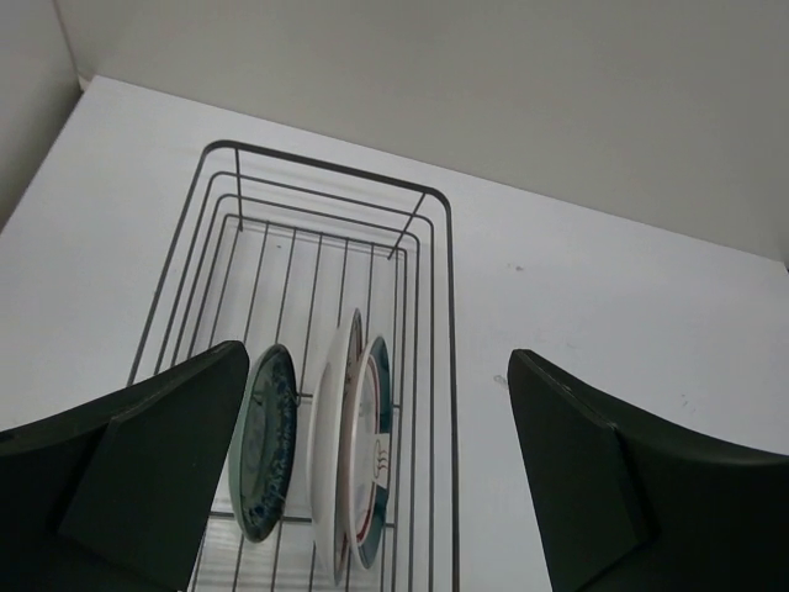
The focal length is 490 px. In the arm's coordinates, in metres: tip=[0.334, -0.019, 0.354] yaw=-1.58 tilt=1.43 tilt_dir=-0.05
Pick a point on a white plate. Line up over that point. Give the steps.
White plate: pixel (324, 487)
Where the gripper would land: (277, 503)
Offset right in the picture ≈ 0.015 m
Offset up in the picture ≈ -0.011 m (measured in the arm's xy plane; from this camera angle, the point appears above the landing spot)
Picture right, in the arm's axes = (cos(yaw), sin(yaw)) = (cos(-1.58), sin(-1.58)) = (-0.009, -1.000)
Picture up, in the arm's axes = (-sin(yaw), cos(yaw)) = (1.000, -0.009)
Move = offset right * picture right + offset up * picture up = 0.015 * (-0.009, -1.000) + (-0.011) * (1.000, -0.009) = (-0.011, -0.015) m
Target = tip + move = (0.334, -0.019) + (-0.011, -0.015) = (0.323, -0.034) m
Distance to move = sqrt((-0.011)^2 + (-0.015)^2) = 0.019 m
Lined up before the move (within 0.02 m)? 0.019 < 0.02, so yes
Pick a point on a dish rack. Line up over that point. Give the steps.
Dish rack: pixel (289, 241)
Where the gripper would land: (277, 503)
Offset right in the picture ≈ -0.023 m (measured in the arm's xy plane; from this camera angle, the point appears right of the landing spot)
Offset up in the picture ≈ 0.284 m
Picture right, in the arm's axes = (cos(yaw), sin(yaw)) = (cos(-1.58), sin(-1.58)) = (-0.009, -1.000)
Picture up, in the arm's axes = (-sin(yaw), cos(yaw)) = (1.000, -0.009)
Move = offset right * picture right + offset up * picture up = -0.023 * (-0.009, -1.000) + 0.284 * (1.000, -0.009) = (0.284, 0.020) m
Target = tip + move = (0.334, -0.019) + (0.284, 0.020) = (0.618, 0.001) m
Distance to move = sqrt(0.284^2 + 0.020^2) = 0.285 m
Lined up before the move (within 0.02 m)? 0.285 >= 0.02, so no
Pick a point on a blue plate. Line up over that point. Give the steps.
Blue plate: pixel (264, 437)
Where the gripper would land: (277, 503)
Offset right in the picture ≈ -0.020 m
Offset up in the picture ≈ 0.044 m
Picture right, in the arm's axes = (cos(yaw), sin(yaw)) = (cos(-1.58), sin(-1.58)) = (-0.009, -1.000)
Picture up, in the arm's axes = (-sin(yaw), cos(yaw)) = (1.000, -0.009)
Move = offset right * picture right + offset up * picture up = -0.020 * (-0.009, -1.000) + 0.044 * (1.000, -0.009) = (0.044, 0.020) m
Target = tip + move = (0.334, -0.019) + (0.044, 0.020) = (0.378, 0.001) m
Distance to move = sqrt(0.044^2 + 0.020^2) = 0.048 m
Lined up before the move (within 0.02 m)? 0.048 >= 0.02, so no
